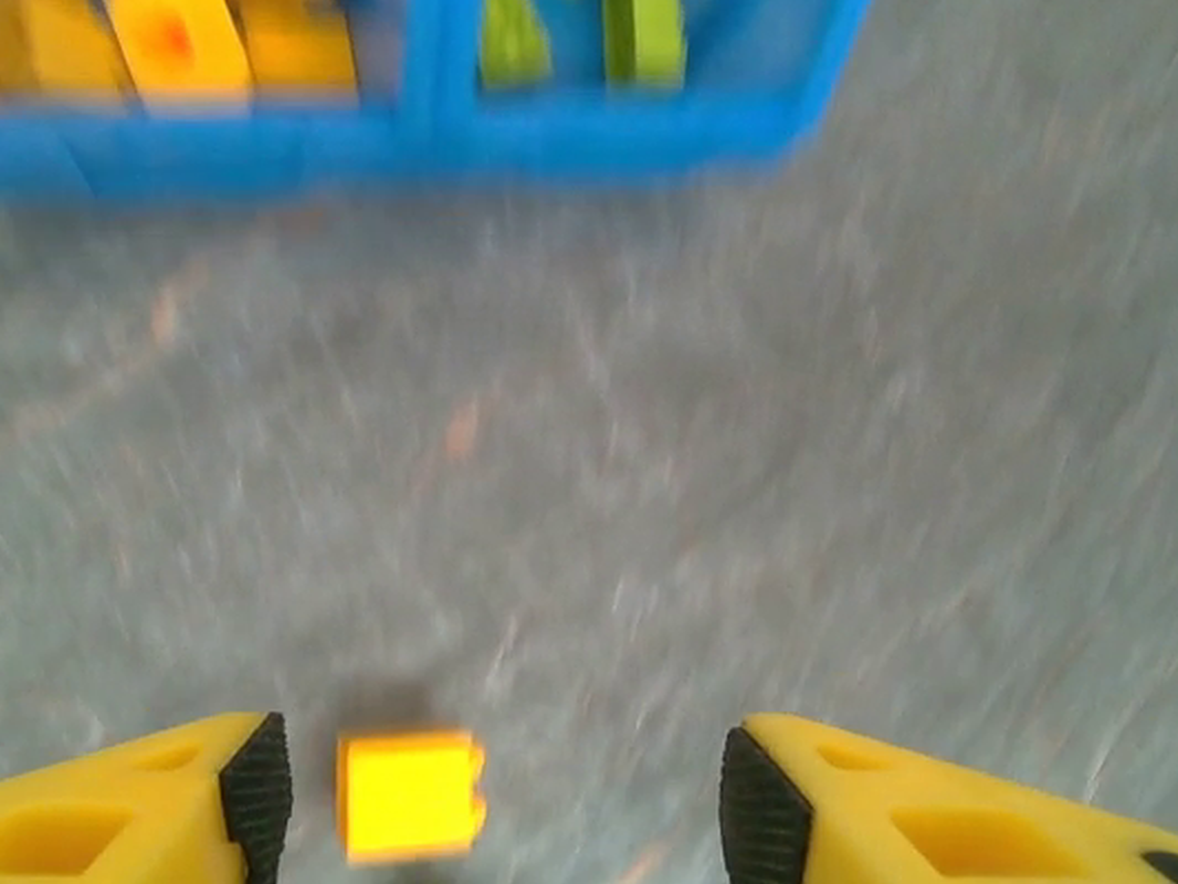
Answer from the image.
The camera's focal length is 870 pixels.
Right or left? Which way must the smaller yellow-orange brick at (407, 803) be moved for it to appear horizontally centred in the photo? right
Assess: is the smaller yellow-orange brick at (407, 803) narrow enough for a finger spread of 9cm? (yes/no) yes
